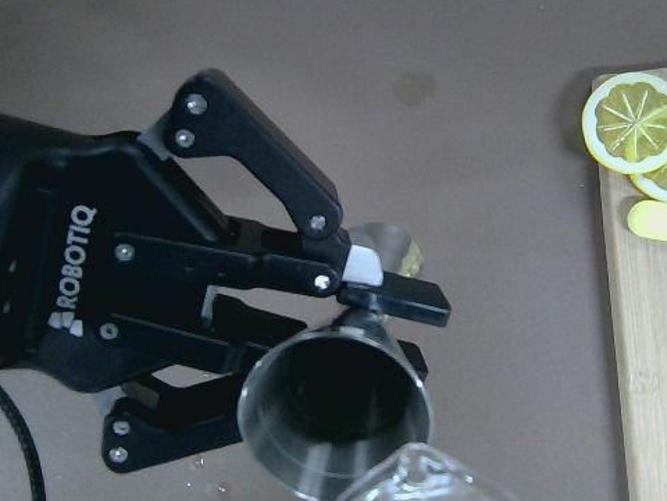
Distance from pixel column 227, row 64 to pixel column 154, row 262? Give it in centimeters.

Roughly 27.5 centimeters

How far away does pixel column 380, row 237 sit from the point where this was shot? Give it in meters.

Roughly 0.220 meters

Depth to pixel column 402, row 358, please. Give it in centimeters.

Roughly 14.1 centimeters

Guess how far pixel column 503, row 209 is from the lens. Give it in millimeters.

Roughly 399 millimeters

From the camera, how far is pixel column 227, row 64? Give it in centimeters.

Roughly 41.5 centimeters

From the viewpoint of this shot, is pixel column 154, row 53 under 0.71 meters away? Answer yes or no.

Yes

